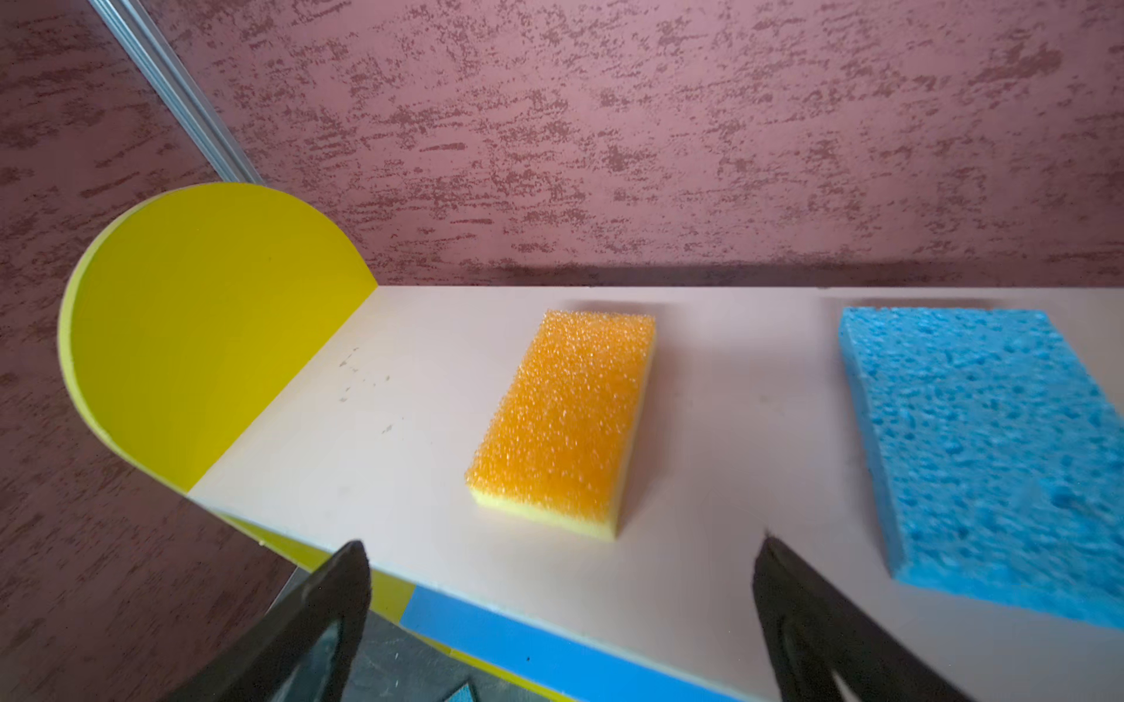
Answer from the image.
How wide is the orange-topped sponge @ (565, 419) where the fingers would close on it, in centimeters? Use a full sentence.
For the orange-topped sponge @ (565, 419), the width is 7.2 cm.
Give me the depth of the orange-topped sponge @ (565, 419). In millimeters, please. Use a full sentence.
The z-distance from the camera to the orange-topped sponge @ (565, 419) is 192 mm.
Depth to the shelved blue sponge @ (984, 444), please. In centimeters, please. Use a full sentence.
The depth of the shelved blue sponge @ (984, 444) is 14.5 cm.
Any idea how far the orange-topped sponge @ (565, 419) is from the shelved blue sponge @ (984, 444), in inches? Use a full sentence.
The Euclidean distance from the orange-topped sponge @ (565, 419) to the shelved blue sponge @ (984, 444) measures 6.3 in.
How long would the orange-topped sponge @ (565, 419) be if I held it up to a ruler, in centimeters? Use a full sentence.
In the real world, the longest dimension of the orange-topped sponge @ (565, 419) is about 11.6 cm.
